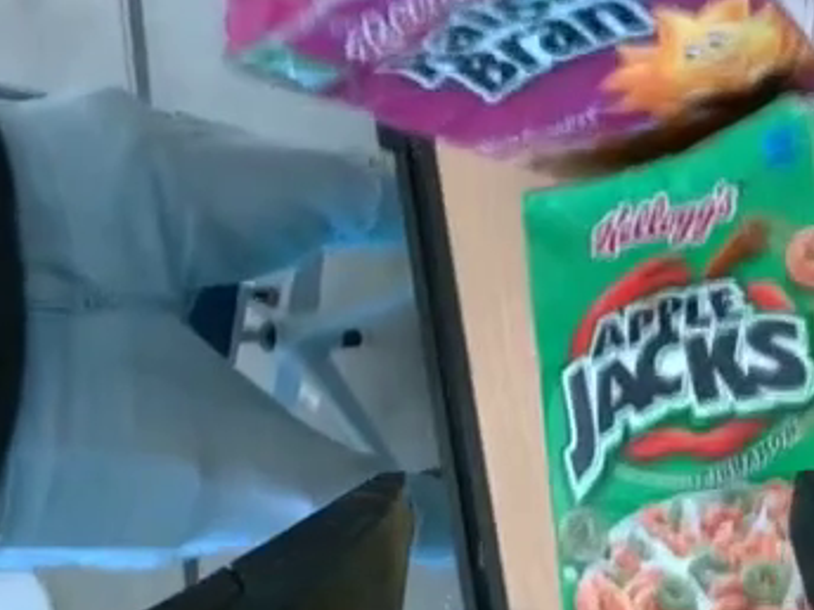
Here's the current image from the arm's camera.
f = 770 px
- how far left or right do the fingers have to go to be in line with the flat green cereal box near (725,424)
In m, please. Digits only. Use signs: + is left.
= -0.029
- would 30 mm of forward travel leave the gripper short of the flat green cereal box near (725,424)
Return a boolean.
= true
